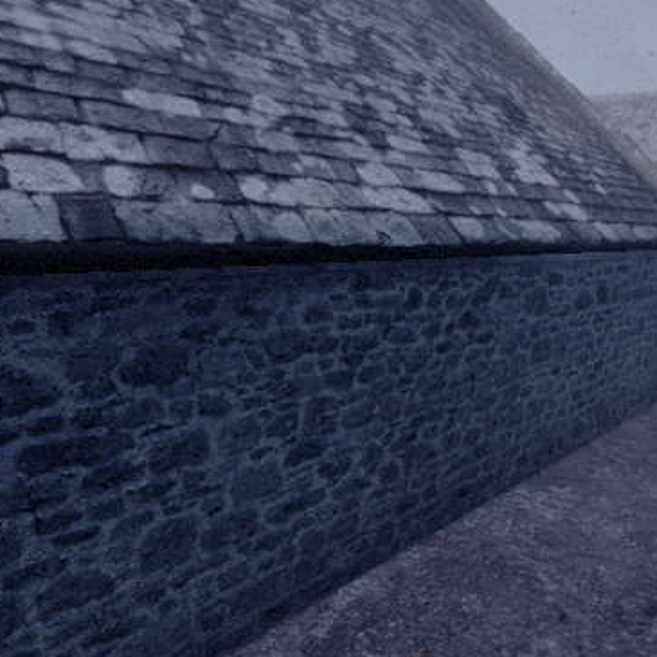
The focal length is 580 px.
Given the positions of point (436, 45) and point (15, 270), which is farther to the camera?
point (436, 45)

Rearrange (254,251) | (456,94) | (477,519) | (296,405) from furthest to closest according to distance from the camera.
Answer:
(456,94)
(477,519)
(296,405)
(254,251)

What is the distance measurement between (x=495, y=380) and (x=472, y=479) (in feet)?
3.46

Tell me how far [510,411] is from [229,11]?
5.13m

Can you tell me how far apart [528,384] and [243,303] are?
13.0 feet

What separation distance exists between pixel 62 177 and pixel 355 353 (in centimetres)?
239

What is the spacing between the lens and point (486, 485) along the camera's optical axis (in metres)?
6.32

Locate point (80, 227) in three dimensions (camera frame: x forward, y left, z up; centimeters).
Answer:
(314, 124, 54)

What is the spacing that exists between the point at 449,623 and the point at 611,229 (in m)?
5.32

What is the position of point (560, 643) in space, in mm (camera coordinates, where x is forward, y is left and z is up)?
(4354, -1749, -2312)

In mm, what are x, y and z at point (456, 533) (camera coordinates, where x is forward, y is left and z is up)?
(5800, -1294, -1981)

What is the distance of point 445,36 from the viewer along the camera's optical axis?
30.0ft

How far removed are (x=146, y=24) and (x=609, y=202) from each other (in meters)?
6.66

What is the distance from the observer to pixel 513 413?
645 cm

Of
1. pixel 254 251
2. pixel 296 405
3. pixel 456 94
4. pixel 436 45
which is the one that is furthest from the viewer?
pixel 436 45

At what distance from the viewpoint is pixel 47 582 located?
3.58m

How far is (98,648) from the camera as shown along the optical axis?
151 inches

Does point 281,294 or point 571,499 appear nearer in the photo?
point 281,294

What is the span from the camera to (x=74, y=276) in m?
3.33

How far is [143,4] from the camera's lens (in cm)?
486

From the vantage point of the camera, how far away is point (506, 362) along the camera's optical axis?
6179 millimetres

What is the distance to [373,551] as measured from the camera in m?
5.29

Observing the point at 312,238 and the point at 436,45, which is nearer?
the point at 312,238
